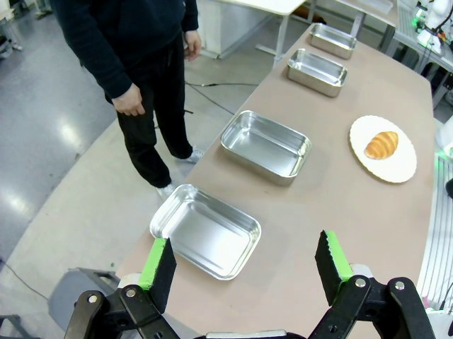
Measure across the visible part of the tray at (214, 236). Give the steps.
Actual size ≈ 13.1 cm
Edges: (187, 260), (222, 202)
Size in pixels = √((222 - 187)² + (260 - 202)²) = 68 px
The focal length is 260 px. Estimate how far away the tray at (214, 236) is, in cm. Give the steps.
Distance from the camera = focal length · actual size / size in pixels = 260 · 13.1 / 68 = 50.1 cm
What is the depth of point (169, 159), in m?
1.638
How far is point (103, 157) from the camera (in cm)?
167.0
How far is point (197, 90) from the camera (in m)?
1.976
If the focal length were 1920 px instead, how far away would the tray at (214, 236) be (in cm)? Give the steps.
Distance from the camera = focal length · actual size / size in pixels = 1920 · 13.1 / 68 = 369.9 cm
